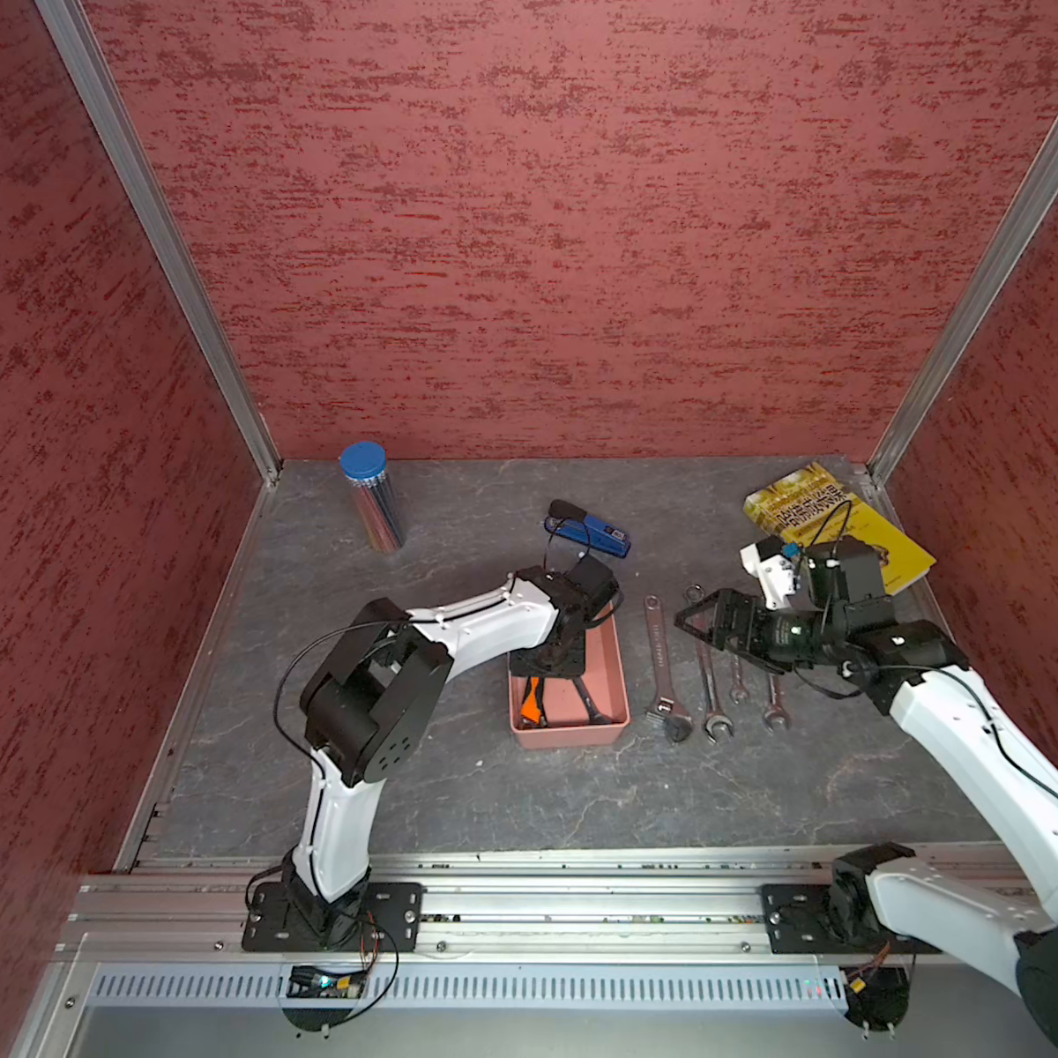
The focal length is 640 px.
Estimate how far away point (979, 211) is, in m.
0.897
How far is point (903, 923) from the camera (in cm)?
61.0
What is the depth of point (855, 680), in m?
0.573
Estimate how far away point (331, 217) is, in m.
0.900
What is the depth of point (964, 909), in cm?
53.7
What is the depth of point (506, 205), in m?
0.882
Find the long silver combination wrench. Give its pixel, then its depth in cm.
(666, 701), 92.7 cm
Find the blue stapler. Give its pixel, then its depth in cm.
(561, 517), 112.4 cm
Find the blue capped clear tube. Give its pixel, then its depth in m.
(363, 464), 0.954 m
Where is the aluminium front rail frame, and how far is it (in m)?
(614, 958), 0.735 m
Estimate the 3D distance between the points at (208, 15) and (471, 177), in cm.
33.1
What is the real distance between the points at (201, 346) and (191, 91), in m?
0.365
